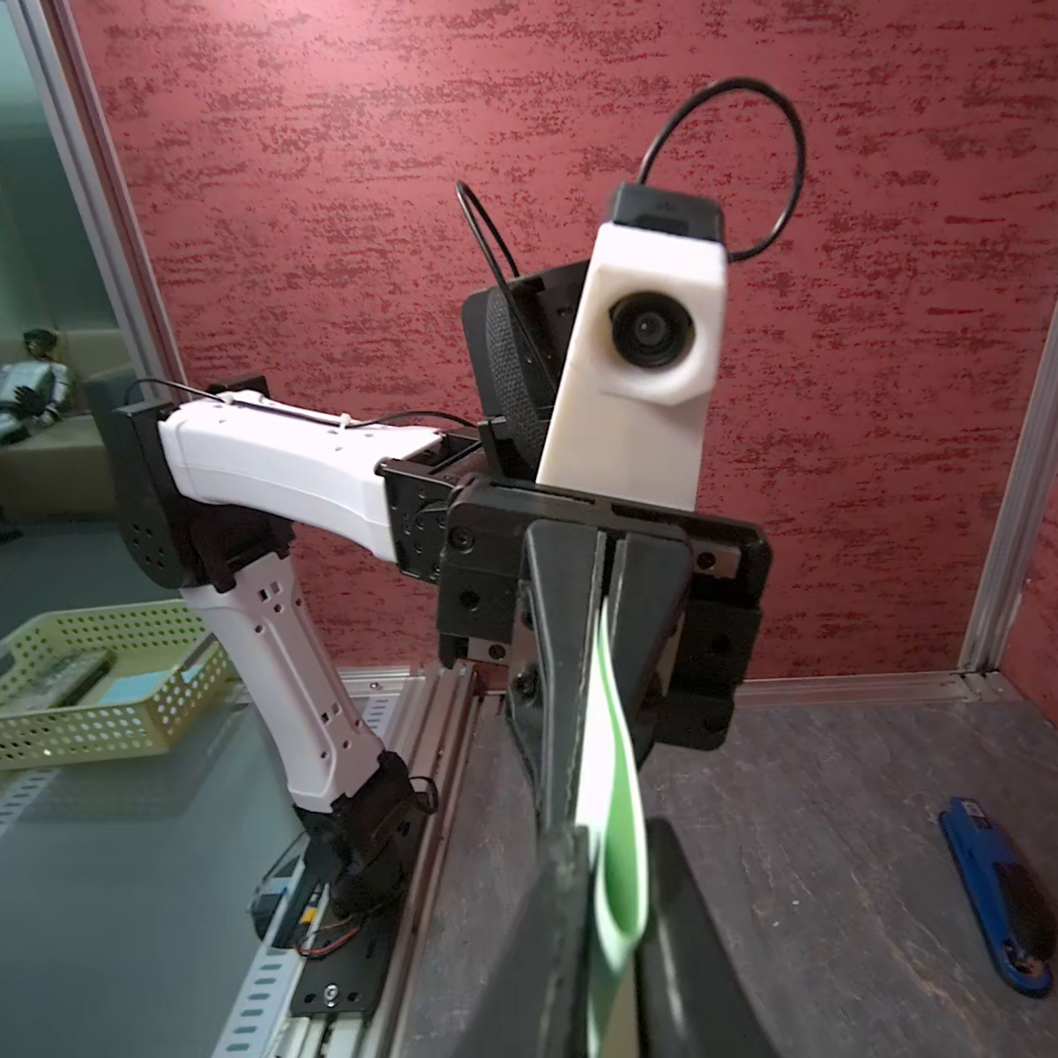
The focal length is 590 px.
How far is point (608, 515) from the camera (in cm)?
17.4
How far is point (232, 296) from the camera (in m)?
0.641
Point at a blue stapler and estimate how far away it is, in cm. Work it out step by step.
Location: (1016, 920)
Edge pixels: (973, 906), (1034, 882)
Apparent size = sqrt((1034 - 973)^2 + (906 - 882)^2) = 66 px
True size ≈ 5.6 cm
Depth = focal length * true size / apparent size = 590 * 5.6 / 66 = 50.1 cm
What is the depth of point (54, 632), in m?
0.842
